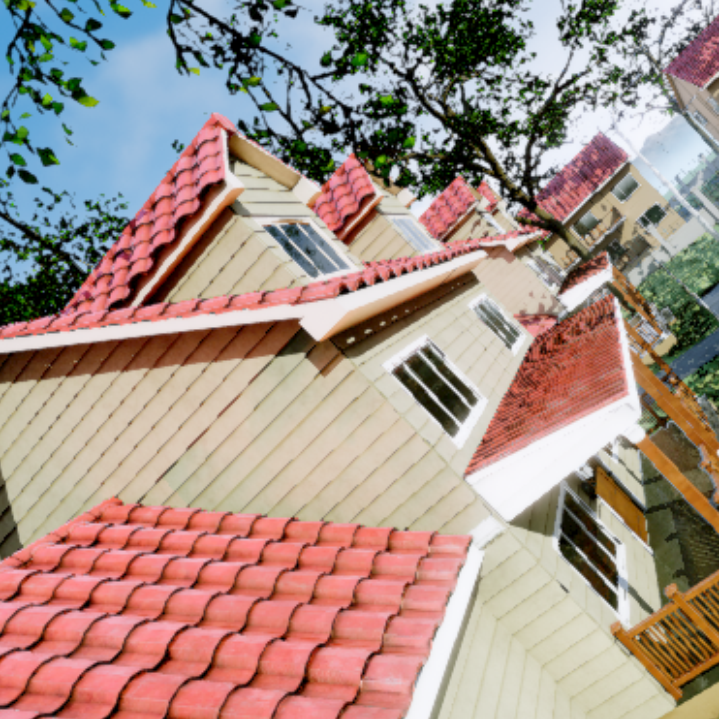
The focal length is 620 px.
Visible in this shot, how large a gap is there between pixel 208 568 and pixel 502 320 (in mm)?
8666

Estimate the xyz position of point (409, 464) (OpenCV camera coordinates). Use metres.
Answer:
(0.61, 1.19, 7.11)

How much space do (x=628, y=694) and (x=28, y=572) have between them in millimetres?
6606

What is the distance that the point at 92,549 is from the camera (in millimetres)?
7472

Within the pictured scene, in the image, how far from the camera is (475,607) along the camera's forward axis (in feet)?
23.1

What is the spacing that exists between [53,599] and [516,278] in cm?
1725

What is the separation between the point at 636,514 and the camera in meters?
10.6

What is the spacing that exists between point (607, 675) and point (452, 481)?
285 centimetres

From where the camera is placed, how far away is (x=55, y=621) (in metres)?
6.22

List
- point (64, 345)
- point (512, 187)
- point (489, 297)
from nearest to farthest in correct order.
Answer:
point (64, 345) → point (489, 297) → point (512, 187)

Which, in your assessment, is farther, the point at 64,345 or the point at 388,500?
the point at 64,345

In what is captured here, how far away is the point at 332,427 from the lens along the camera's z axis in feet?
24.2

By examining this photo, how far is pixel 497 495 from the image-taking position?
22.5ft

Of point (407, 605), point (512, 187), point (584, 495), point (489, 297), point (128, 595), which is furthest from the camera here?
point (512, 187)

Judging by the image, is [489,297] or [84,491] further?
[489,297]

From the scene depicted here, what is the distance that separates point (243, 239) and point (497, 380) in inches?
186

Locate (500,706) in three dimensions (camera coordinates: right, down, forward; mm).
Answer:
(1456, 3498, 6214)

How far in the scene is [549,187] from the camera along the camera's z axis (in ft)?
165

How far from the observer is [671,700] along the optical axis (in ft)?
21.7

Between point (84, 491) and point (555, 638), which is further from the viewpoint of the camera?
point (84, 491)

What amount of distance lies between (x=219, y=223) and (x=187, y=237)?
0.42 m

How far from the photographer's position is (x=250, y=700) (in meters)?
4.90

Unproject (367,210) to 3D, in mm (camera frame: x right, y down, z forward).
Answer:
(217, -2914, 12115)
